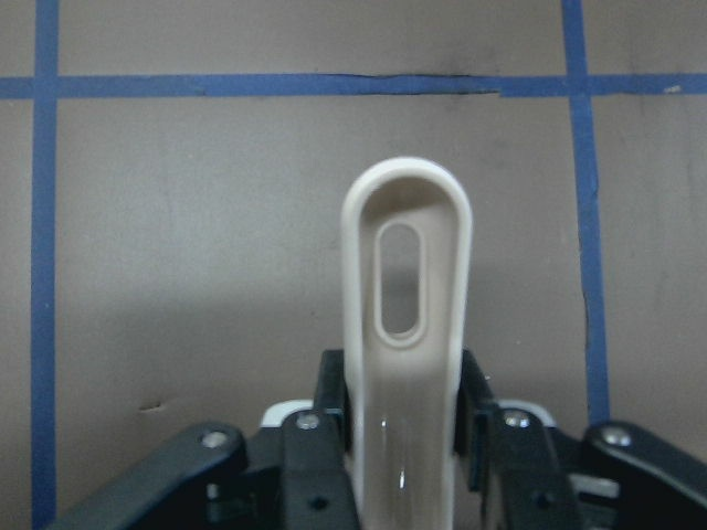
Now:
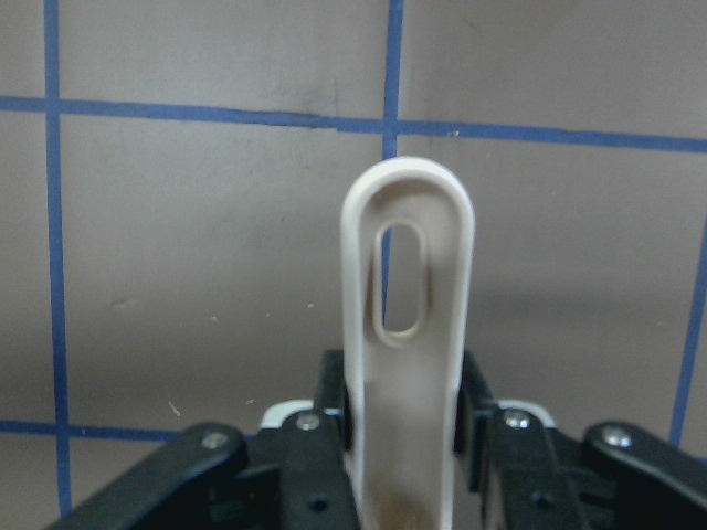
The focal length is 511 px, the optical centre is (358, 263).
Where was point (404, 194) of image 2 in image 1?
moved
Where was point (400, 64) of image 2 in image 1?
[579, 0]
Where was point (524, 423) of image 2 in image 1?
on the gripper
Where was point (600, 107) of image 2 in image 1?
out of view
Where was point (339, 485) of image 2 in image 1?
on the gripper
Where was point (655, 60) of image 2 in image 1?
out of view
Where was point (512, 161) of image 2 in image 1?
out of view
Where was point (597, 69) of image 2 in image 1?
out of view
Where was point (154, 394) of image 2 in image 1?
out of view
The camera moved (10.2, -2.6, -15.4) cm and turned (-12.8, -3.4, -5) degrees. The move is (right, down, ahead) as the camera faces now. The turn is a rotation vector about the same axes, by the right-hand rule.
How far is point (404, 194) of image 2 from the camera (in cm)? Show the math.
Match in image 1: it moved, so can't triangulate
Depth ≈ 13.6 cm
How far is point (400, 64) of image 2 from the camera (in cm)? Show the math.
Match in image 1: (579, 0)
Lens distortion: small
Corrected for the turn = (579, 0) rotated by (12.8, 3.4, 5) degrees = (687, -151)
Parallax in x = 687 - 400 = 287 px
Pixels from centre = 687 - 358 = 329 px
Depth = (focal length * move right - pixels from centre * move ahead) / parallax = (511 * 10.2 - 329 * (-15.4)) / 287 = (5212.2 - (-5066.6)) / 287 = 10278.8 / 287 = 35.8 cm
